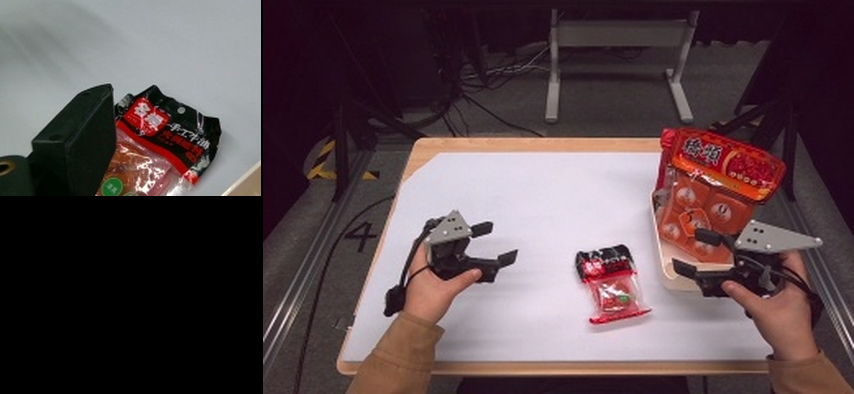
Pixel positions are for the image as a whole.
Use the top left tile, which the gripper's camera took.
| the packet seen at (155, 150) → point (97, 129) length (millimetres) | 182 |
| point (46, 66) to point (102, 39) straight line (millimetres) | 85 |
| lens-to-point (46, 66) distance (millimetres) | 400 |
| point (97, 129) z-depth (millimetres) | 84 |
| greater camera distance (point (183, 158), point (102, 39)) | point (102, 39) |
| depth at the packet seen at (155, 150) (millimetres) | 259 |
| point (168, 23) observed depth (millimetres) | 434 |
